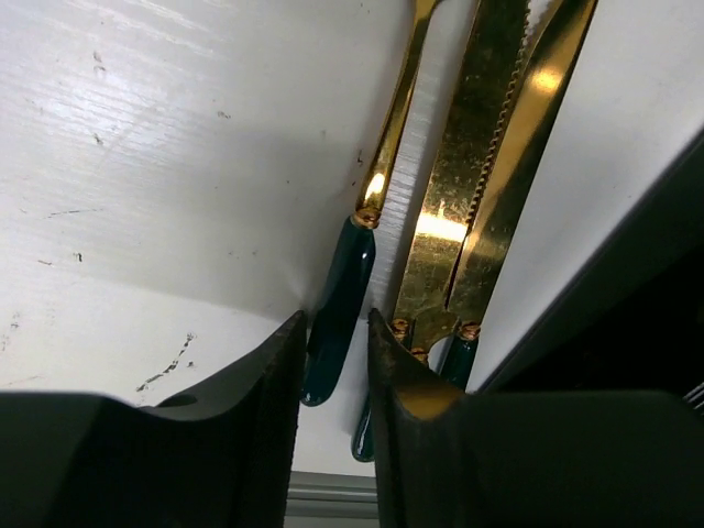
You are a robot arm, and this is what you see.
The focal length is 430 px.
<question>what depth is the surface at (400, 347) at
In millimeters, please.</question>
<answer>From the lens, the surface at (400, 347) is about 108 mm away.</answer>
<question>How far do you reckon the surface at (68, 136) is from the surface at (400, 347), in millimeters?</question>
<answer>A string stretched from the surface at (68, 136) to the surface at (400, 347) would measure 95 mm.</answer>
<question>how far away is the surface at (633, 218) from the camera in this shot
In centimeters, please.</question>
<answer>The distance from the camera to the surface at (633, 218) is 13.3 cm.</answer>
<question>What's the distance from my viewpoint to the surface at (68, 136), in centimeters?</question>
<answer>The surface at (68, 136) appears at a camera distance of 10.2 cm.</answer>
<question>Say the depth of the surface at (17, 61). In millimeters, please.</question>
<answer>The surface at (17, 61) sits 91 mm from the camera.</answer>
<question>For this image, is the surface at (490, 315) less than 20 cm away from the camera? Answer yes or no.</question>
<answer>Yes</answer>
